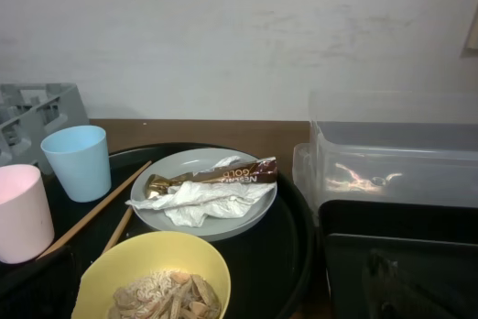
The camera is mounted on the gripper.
From the end effector fingertips to the plate @ 195,159 it is 36.5cm.
Ignoring sideways offset, the bowl @ 154,251 is ahead of the fingertips along the approach axis by 14.4cm.
To center on the white napkin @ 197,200, the arm must translate left.
Centering the tool tip on the bowl @ 154,251 calls for a sideways translation of 6.3cm left.
Measured sideways from the fingers, the position of the gold-brown snack wrapper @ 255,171 is 4.4cm right.
